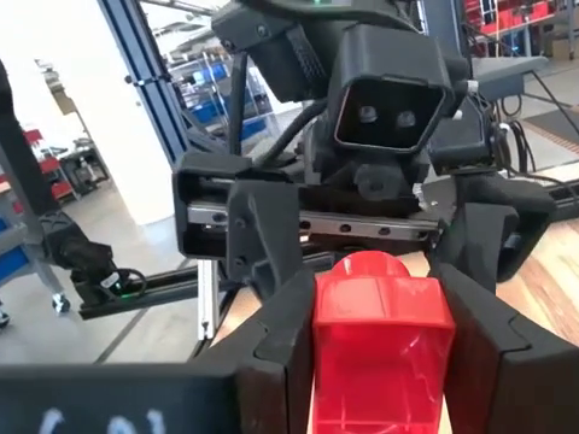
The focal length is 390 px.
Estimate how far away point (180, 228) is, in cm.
18.0
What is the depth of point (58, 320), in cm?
266.7
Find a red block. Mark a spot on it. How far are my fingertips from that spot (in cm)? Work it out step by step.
Where the fingertips would meet: at (365, 285), depth ≈ 10.9 cm
Red block: at (385, 328), depth ≈ 8.0 cm
Ahead = object depth - fingertip depth = 8.0 - 10.9 = -2.9 cm
Right of the fingertips ≈ 0.1 cm
Down from the fingertips ≈ 0.4 cm
Total distance = √(ahead² + right² + down²) = √((-2.9)² + 0.1² + 0.4²) = 2.9 cm
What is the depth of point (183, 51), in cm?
468.7
